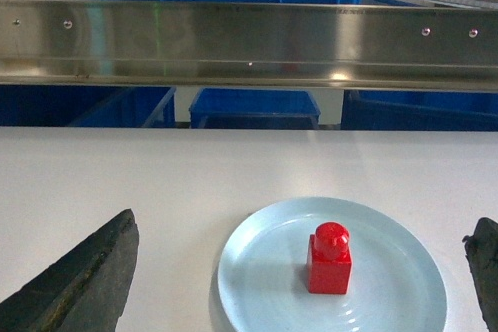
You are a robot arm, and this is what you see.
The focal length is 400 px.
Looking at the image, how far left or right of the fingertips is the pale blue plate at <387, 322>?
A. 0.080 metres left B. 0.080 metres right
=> B
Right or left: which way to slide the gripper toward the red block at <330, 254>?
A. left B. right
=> B
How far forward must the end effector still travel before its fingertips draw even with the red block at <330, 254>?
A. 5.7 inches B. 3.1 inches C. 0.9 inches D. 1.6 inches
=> A
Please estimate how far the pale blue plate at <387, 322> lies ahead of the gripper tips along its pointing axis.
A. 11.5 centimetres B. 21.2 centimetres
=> A
